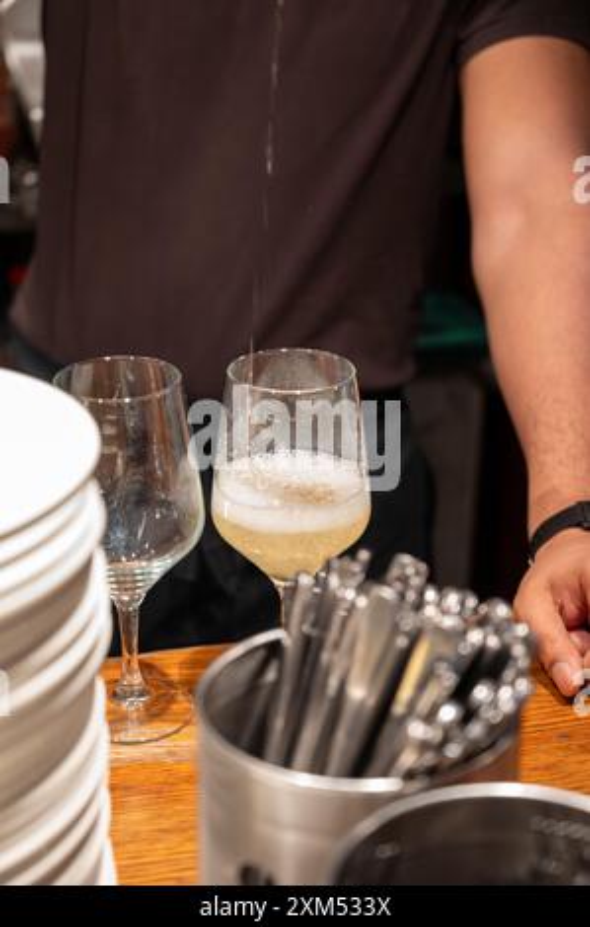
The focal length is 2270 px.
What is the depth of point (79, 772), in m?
1.060
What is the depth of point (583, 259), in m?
1.826
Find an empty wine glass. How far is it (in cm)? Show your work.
Pixel: (141, 515)
Edges: (133, 357), (152, 736)
Size in the image = sqrt((152 - 133)**2 + (736 - 357)**2) = 379 px
Real size ~ 22.3 cm
Depth = focal length * real size / size in the image = 2270 * 22.3 / 379 = 133.6 cm
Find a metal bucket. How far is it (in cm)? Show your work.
Pixel: (277, 797)
Edges: (202, 770), (514, 778)
Size in the image = sqrt((514 - 202)**2 + (778 - 770)**2) = 312 px
Real size ~ 13.0 cm
Depth = focal length * real size / size in the image = 2270 * 13.0 / 312 = 94.6 cm
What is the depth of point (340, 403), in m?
1.351
